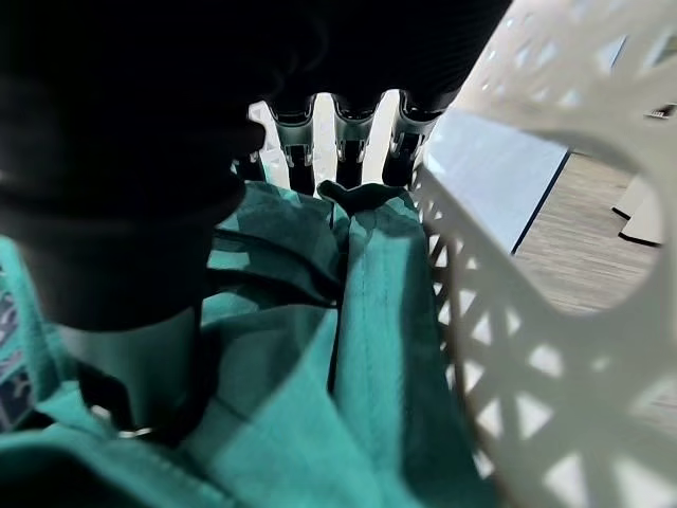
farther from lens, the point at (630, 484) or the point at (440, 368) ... the point at (440, 368)
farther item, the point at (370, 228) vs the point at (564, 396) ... the point at (370, 228)
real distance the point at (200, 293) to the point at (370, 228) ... 7cm
